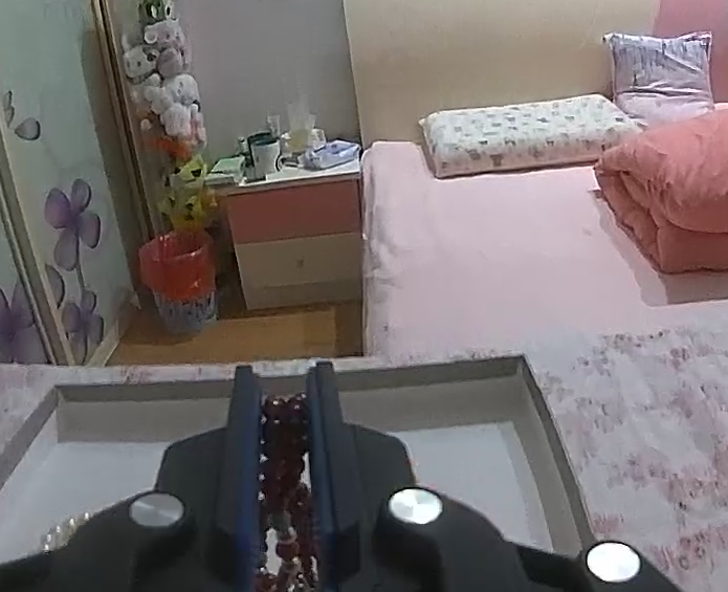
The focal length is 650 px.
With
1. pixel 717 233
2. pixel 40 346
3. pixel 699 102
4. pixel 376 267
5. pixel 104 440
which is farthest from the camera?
pixel 699 102

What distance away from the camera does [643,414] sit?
38.3 centimetres

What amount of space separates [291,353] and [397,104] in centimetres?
93.2

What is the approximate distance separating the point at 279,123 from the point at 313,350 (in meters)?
0.868

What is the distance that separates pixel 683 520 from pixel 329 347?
1678mm

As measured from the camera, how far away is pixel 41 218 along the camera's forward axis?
164.8 centimetres

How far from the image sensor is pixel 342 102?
88.37 inches

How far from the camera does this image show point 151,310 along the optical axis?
7.544 feet

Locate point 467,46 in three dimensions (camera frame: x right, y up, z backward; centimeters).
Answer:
(37.4, 84.6, -208.7)

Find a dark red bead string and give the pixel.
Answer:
[286,550]

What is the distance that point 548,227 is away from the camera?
1443 millimetres

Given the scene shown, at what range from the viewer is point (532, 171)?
70.32 inches

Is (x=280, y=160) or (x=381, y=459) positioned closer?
(x=381, y=459)

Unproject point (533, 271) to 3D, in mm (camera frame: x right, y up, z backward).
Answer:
(342, 44, -1266)

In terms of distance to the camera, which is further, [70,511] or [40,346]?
[40,346]

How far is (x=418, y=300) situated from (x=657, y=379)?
82.7 cm

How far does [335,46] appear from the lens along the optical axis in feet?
7.097

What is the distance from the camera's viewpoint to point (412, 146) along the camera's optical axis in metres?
2.157
